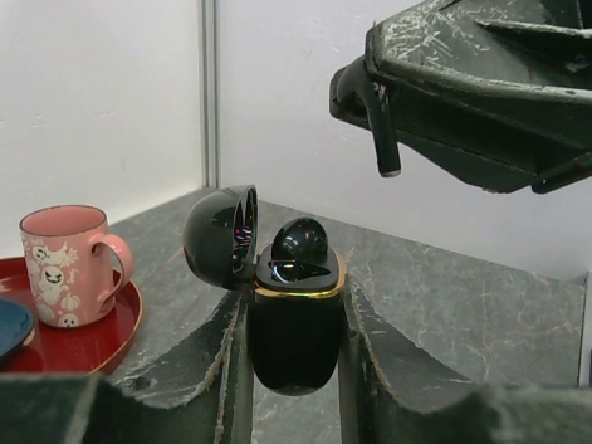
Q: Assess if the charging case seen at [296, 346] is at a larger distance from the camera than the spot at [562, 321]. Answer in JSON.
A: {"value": false}
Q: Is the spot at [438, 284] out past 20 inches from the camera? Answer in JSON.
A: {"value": true}
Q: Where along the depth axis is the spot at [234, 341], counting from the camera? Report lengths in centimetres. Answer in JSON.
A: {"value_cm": 9.7}
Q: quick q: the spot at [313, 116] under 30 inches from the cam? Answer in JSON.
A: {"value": false}
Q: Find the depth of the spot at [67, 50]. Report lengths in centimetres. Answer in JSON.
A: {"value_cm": 72.4}
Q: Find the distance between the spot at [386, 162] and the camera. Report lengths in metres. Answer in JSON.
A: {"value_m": 0.119}
